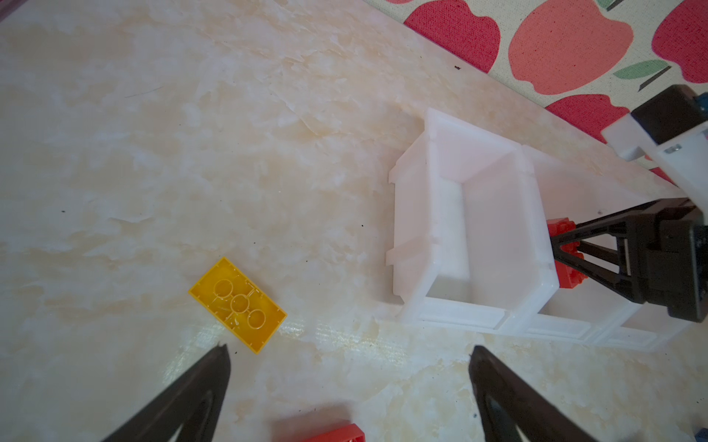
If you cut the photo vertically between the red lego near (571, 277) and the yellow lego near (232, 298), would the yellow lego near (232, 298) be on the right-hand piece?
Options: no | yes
no
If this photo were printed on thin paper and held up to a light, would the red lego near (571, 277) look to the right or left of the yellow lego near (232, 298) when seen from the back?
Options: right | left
left
